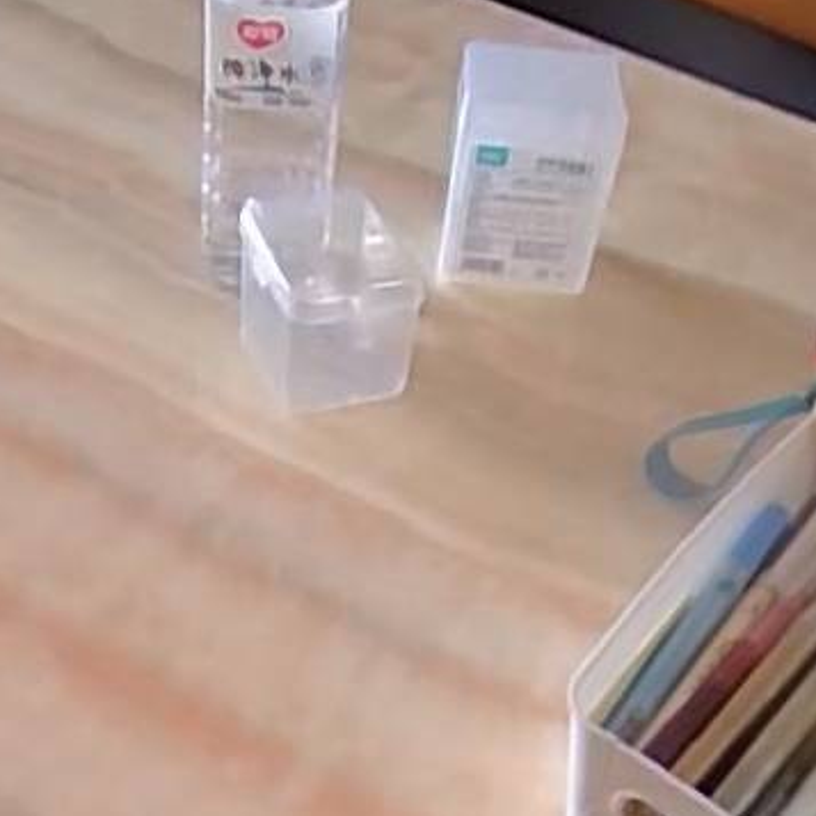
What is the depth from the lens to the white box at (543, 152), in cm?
67.8
